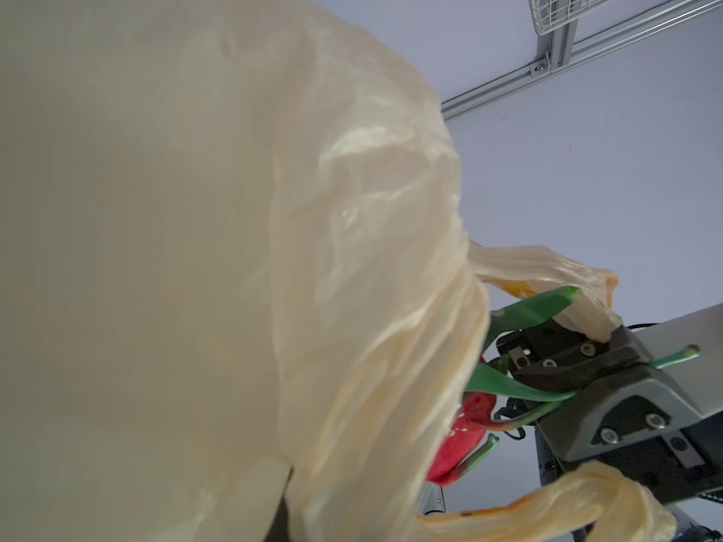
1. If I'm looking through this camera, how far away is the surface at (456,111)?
roughly 74.1 cm
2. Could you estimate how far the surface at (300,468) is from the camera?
roughly 7.5 cm
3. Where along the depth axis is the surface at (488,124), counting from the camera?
roughly 72.8 cm
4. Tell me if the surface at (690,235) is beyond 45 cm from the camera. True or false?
true
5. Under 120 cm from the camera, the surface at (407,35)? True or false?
true
